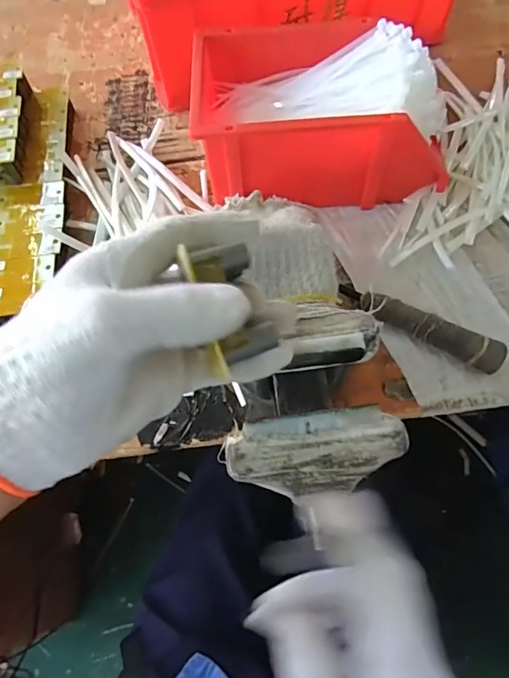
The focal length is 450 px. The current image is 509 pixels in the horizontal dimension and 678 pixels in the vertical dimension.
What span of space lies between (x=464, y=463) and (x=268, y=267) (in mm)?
1018

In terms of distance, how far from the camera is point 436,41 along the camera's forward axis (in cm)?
61.2

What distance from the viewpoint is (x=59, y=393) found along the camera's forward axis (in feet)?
0.562

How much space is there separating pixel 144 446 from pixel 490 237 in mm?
406

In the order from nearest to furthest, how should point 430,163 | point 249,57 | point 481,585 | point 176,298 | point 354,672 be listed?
1. point 176,298
2. point 354,672
3. point 430,163
4. point 249,57
5. point 481,585

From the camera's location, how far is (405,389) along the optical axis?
40.3 centimetres

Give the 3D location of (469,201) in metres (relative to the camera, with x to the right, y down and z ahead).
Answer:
(0.229, -0.147, 0.477)

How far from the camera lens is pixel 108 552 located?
1.073 meters

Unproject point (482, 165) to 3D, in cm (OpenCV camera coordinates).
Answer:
(24.0, -18.2, 47.1)

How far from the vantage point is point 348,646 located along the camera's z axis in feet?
0.729

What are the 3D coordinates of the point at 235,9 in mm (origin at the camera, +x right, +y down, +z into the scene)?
(-22, -368, 501)

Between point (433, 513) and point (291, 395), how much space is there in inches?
38.00

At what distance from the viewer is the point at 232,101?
491 millimetres

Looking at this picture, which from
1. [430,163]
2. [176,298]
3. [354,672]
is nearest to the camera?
[176,298]

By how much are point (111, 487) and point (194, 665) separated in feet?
2.485

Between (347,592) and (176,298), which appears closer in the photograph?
(176,298)

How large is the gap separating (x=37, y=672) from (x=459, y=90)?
1.325 metres

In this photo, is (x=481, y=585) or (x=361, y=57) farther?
(x=481, y=585)

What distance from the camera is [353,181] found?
1.488 feet

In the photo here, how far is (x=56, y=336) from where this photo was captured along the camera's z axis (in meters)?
0.172

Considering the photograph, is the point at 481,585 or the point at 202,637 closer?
the point at 202,637

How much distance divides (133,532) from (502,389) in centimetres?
96.6

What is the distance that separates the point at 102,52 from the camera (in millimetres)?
645
